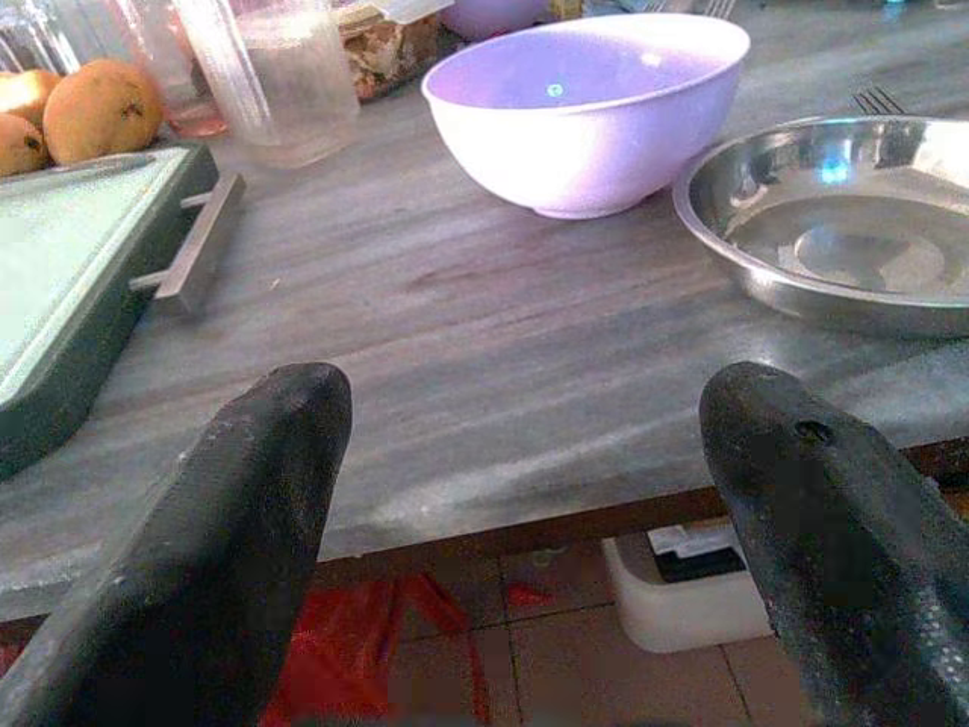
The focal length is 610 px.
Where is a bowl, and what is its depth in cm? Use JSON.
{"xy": [591, 108], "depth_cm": 20.6}
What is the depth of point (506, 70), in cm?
30.2
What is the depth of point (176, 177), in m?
0.35
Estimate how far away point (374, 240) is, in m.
0.29
